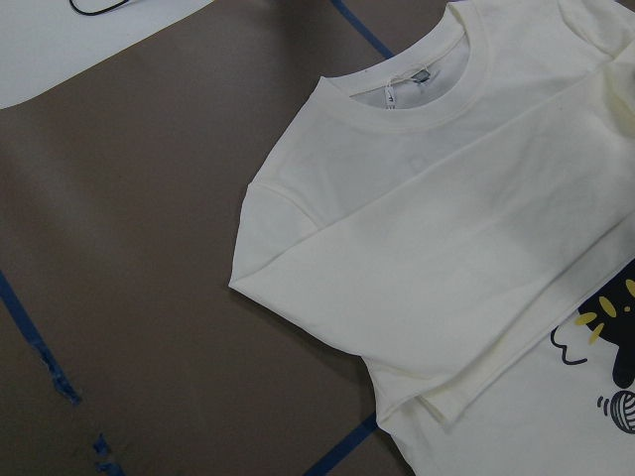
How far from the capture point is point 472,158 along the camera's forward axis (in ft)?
1.38

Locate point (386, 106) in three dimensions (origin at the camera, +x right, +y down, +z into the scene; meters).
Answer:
(0.065, -0.127, 0.436)

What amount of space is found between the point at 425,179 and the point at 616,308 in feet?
0.62

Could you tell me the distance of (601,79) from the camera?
46.4 cm

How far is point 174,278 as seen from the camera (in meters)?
0.37

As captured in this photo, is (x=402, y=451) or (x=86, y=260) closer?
(x=402, y=451)

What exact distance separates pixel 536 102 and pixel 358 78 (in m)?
0.17

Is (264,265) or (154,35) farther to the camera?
(154,35)

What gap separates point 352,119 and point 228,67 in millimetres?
129

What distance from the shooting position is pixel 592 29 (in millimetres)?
487

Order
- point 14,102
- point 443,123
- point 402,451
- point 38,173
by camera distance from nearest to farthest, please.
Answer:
1. point 402,451
2. point 38,173
3. point 443,123
4. point 14,102

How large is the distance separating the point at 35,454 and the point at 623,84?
60.9cm

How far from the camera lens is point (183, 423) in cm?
33.1

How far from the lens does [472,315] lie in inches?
14.47

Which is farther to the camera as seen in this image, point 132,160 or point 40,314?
point 132,160

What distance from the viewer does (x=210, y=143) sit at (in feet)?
1.35

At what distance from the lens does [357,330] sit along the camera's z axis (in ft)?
1.18

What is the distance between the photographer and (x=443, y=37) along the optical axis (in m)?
0.47

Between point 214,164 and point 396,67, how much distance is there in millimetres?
201

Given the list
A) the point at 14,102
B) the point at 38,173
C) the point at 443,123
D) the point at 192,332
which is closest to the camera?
the point at 192,332

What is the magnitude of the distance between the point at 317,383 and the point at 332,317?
50 mm

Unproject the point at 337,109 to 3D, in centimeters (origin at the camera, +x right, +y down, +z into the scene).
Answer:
(1.8, -12.2, 43.0)

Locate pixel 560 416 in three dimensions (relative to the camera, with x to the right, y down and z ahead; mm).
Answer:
(182, 132, 346)
